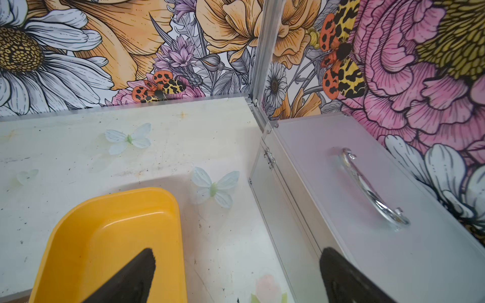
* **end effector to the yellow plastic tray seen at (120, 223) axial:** 0.16 meters
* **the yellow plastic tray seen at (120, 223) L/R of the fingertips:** Left
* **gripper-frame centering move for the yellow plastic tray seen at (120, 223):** 0.20 meters left, then 0.14 meters down
